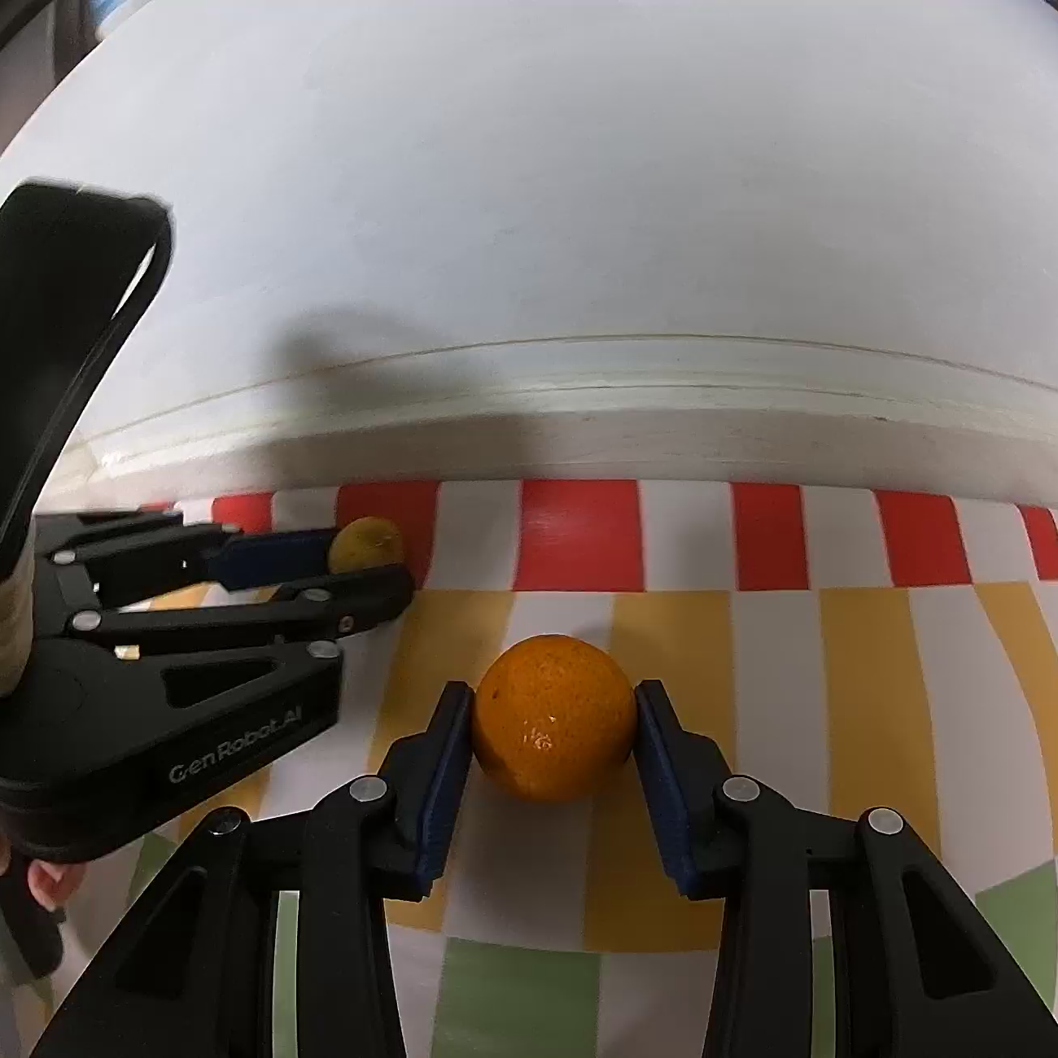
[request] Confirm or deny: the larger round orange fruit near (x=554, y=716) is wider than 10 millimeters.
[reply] Yes
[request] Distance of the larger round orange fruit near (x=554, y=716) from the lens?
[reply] 9.6 centimeters
